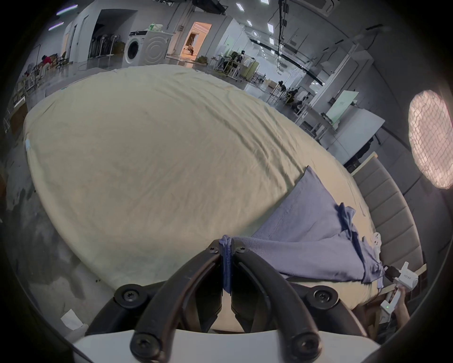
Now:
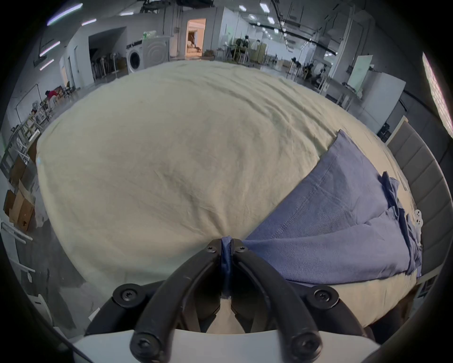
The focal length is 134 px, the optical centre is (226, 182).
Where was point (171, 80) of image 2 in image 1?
[172, 93]
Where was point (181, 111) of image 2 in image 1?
[185, 136]
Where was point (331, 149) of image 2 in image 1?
[298, 184]
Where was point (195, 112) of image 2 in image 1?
[196, 140]
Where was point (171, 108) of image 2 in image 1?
[176, 130]
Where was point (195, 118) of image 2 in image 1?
[197, 146]
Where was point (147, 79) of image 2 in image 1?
[147, 82]
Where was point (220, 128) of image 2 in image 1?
[217, 160]
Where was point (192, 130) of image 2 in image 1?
[196, 159]
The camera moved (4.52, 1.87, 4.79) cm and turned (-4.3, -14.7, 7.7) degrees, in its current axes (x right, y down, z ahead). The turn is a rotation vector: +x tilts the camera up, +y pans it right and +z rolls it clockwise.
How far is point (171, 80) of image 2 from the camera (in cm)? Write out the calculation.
Match in image 1: (172, 93)
Lens distortion: too large to triangulate
Depth by eye ≈ 30.3 cm
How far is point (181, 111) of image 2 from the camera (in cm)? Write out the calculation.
Match in image 1: (185, 136)
Lens distortion: too large to triangulate
Depth by eye ≈ 19.1 cm
